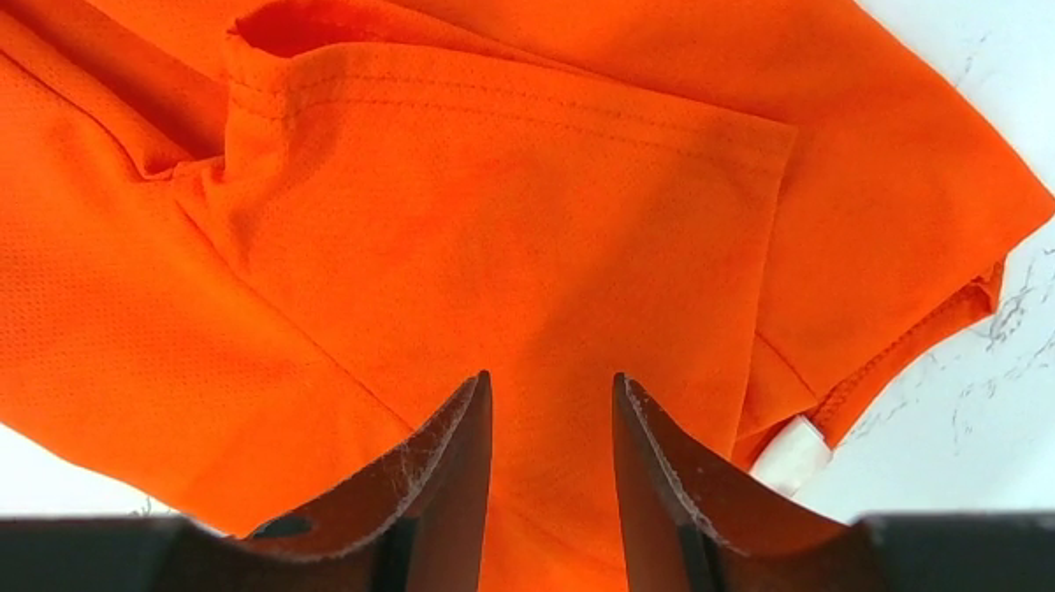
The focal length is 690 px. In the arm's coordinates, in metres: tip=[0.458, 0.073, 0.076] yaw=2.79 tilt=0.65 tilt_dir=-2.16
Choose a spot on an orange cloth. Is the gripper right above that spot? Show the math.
Orange cloth: at (619, 141)
Spot straight below the gripper: (524, 338)
Error right in the picture ≈ 0.028 m
Error up in the picture ≈ 0.053 m
Picture right, in the arm's axes = (cos(yaw), sin(yaw)) = (cos(2.79), sin(2.79)) = (-0.939, 0.344)
Picture up, in the arm's axes = (-sin(yaw), cos(yaw)) = (-0.344, -0.939)
Move = error right · picture right + error up · picture up = 0.028 · (-0.939, 0.344) + 0.053 · (-0.344, -0.939) = (-0.045, -0.040) m
Goal = tip + move = (0.458, 0.073) + (-0.045, -0.040) = (0.413, 0.033) m
Length of the move = √((-0.045)² + (-0.040)²) = 0.060 m
Lined up (within 0.02 m)? 0.060 ≥ 0.02, so no
